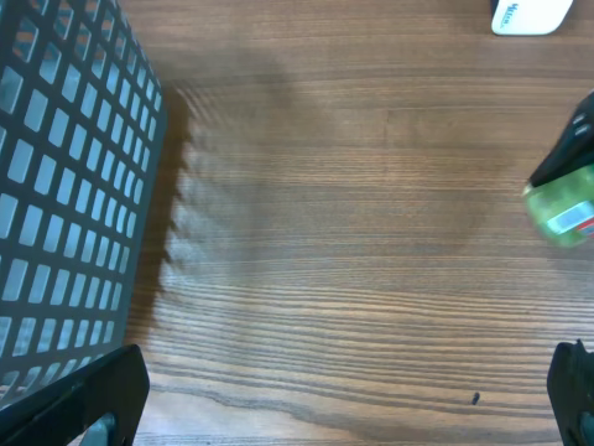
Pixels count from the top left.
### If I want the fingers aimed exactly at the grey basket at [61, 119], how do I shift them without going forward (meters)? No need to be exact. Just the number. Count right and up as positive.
-0.21, +0.01

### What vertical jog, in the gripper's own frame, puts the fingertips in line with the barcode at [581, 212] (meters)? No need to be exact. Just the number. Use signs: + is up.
-0.06

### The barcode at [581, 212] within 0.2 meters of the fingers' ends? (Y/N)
N.

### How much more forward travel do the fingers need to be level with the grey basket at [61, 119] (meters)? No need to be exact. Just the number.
0.22

